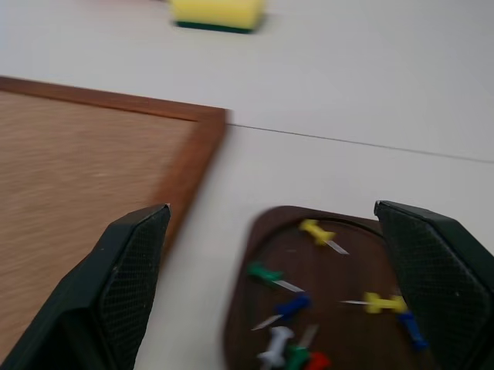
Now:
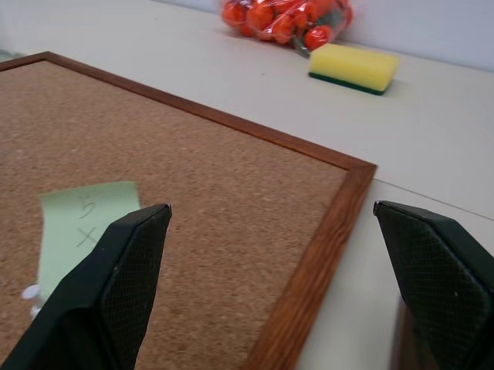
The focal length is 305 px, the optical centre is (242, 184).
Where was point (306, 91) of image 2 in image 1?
[169, 43]
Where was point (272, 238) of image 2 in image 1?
[101, 217]
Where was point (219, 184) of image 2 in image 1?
[45, 171]
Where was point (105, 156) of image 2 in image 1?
out of view
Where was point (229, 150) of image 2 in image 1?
[62, 128]
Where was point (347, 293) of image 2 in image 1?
[191, 254]
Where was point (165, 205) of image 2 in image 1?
on the gripper
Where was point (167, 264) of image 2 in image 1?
out of view
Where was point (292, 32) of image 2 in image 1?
out of view
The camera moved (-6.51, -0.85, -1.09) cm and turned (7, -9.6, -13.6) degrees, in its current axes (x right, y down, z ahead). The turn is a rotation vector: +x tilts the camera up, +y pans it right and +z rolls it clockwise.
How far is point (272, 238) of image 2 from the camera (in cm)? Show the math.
Same point in image 1: (101, 217)
Lens distortion: small
Corrected for the turn = (101, 217) rotated by (-7, 9.6, 13.6) degrees = (149, 225)
Disparity in x = 149 − 272 = -123 px
Pixels from centre = 149 − 242 = -93 px
Depth = (focal length × move right − pixels from centre × move ahead) ÷ disparity = (305 × (-6.51) − (-93) × (-1.09)) ÷ (-123) = (-1985.55 − 101.37) ÷ (-123) = -2086.92 ÷ (-123) = 17.0 cm
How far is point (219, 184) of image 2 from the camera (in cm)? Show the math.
Same point in image 1: (45, 171)
Lens distortion: small
Corrected for the turn = (45, 171) rotated by (-7, 9.6, 13.6) degrees = (115, 171)
Disparity in x = 115 − 219 = -104 px
Pixels from centre = 115 − 242 = -127 px
Depth = (focal length × move right − pixels from centre × move ahead) ÷ disparity = (305 × (-6.51) − (-127) × (-1.09)) ÷ (-104) = (-1985.55 − 138.43) ÷ (-104) = -2123.98 ÷ (-104) = 20.4 cm
